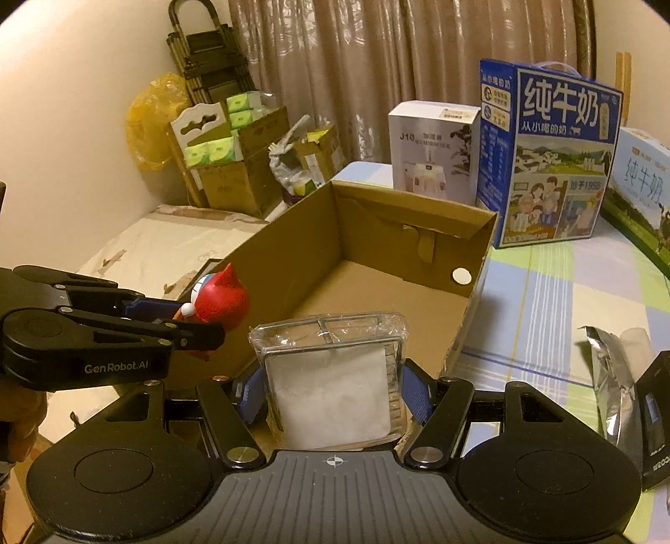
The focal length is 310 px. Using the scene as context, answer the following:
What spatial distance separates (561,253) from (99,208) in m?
1.752

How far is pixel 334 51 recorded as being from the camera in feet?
4.185

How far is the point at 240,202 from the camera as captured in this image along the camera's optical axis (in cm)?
120.9

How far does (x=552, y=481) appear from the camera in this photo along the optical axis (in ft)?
0.133

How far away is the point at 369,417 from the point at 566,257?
463mm

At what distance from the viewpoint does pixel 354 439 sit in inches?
4.91

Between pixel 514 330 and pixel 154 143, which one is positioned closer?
pixel 514 330

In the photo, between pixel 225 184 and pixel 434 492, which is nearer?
pixel 434 492

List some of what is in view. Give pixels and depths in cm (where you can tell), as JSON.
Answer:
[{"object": "toy", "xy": [218, 299], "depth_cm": 19.9}, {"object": "checked tablecloth", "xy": [545, 293], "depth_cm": 36.1}, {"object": "silver foil pouch", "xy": [612, 377]}]

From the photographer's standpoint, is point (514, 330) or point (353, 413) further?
point (514, 330)

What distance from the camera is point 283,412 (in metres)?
0.122

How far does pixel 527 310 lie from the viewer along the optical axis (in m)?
0.347

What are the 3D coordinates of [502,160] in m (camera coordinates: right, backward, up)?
(0.227, -0.354, 0.175)

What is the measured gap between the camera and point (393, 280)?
41.8cm

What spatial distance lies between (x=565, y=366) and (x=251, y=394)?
0.345 metres

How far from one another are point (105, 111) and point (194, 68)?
0.545 m

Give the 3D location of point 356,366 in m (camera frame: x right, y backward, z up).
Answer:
(0.009, -0.127, -0.032)

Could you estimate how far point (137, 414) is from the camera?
0.069 meters
